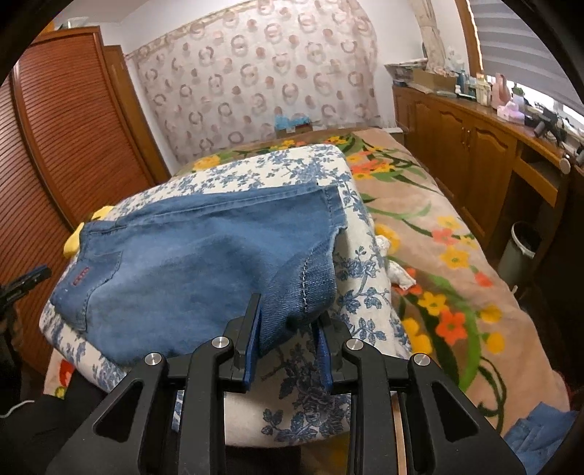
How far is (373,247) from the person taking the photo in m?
0.215

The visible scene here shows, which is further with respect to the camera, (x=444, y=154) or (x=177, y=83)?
(x=177, y=83)

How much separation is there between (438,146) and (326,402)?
5.550ft

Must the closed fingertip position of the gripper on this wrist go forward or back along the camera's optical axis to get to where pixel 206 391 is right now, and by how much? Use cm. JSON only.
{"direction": "back", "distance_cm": 7.6}

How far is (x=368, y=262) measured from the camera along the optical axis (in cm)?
19.9

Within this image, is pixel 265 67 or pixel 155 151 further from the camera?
pixel 155 151

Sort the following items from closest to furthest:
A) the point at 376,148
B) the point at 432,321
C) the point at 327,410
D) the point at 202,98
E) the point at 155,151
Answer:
the point at 327,410 → the point at 432,321 → the point at 376,148 → the point at 202,98 → the point at 155,151

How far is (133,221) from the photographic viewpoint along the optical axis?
321 millimetres

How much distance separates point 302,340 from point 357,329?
4.4cm

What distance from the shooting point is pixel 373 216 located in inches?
25.37

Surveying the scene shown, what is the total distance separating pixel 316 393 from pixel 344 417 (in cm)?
2.7

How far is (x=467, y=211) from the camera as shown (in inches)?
40.27

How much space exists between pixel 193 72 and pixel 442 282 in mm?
2404

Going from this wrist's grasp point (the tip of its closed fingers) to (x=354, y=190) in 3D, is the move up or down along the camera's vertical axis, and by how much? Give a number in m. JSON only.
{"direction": "up", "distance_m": 0.106}

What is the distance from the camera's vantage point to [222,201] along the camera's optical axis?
0.969 feet

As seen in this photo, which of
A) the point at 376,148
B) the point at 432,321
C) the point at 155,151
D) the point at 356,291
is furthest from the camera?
the point at 155,151

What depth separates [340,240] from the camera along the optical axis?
23.0 centimetres

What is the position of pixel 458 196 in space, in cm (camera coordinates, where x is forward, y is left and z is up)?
(110.5, -110.4, 29.4)

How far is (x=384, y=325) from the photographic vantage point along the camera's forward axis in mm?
152

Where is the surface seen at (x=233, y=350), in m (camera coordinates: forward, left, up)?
(0.075, 0.019, -0.040)

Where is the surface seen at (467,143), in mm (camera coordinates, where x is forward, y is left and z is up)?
(862, -1016, 553)

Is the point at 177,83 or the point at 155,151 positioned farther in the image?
the point at 155,151

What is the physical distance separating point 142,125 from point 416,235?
2521 millimetres

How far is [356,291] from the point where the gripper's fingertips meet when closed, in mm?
79

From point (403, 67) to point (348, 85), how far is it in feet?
1.826

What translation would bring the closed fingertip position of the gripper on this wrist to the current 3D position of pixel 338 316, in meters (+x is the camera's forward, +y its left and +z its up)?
(0.040, -0.041, -0.022)

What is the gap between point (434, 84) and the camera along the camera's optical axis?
0.997 meters
